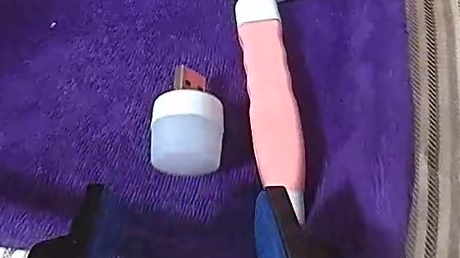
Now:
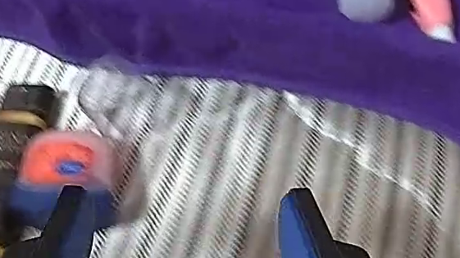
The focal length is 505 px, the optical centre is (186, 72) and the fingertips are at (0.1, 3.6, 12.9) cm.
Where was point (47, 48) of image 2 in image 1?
out of view
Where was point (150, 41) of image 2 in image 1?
out of view
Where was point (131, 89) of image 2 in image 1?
out of view
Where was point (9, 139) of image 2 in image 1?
out of view
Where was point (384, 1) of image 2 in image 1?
[204, 162]
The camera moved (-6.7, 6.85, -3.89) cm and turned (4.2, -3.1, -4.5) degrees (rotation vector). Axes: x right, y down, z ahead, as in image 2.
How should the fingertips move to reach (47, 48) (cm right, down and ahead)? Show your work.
Match in image 1: out of view, so can't triangulate
Depth by eye ≈ 22.0 cm
Right of the camera ≈ -6.2 cm
Down from the camera ≈ -1.0 cm
Offset = (right, down, depth) - fingertips = (-6.2, -1.0, 22.0) - (0.1, 3.6, 12.9) = (-6.3, -4.6, 9.1) cm
Between the fingers? no
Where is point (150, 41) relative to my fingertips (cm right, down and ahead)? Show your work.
Match in image 1: out of view, so can't triangulate
Depth by eye ≈ 19.4 cm
Right of the camera = (x - centre x) × depth / focal length = (150 - 186) × 19.4 / 505 = -1.4 cm
Down from the camera = (y - centre y) × depth / focal length = (41 - 72) × 19.4 / 505 = -1.2 cm
Offset = (right, down, depth) - fingertips = (-1.4, -1.2, 19.4) - (0.1, 3.6, 12.9) = (-1.5, -4.8, 6.5) cm
Between the fingers? no
